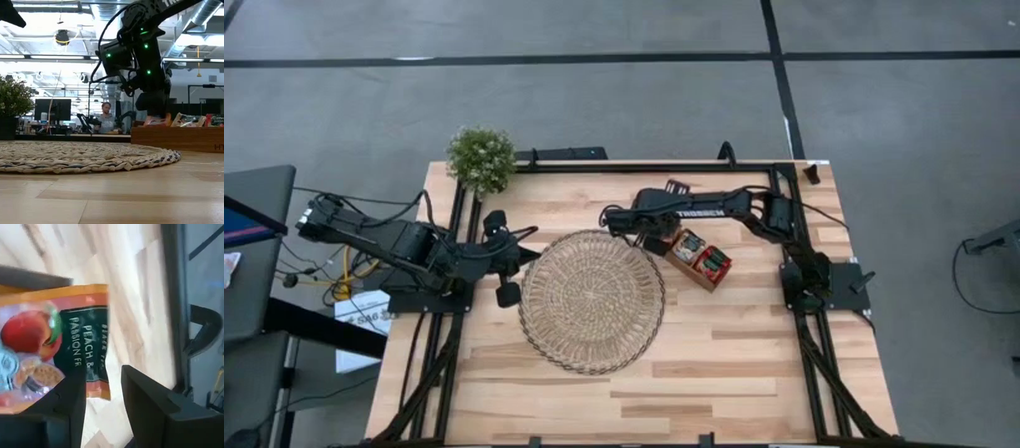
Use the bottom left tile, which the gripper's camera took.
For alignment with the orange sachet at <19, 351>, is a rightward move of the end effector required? No
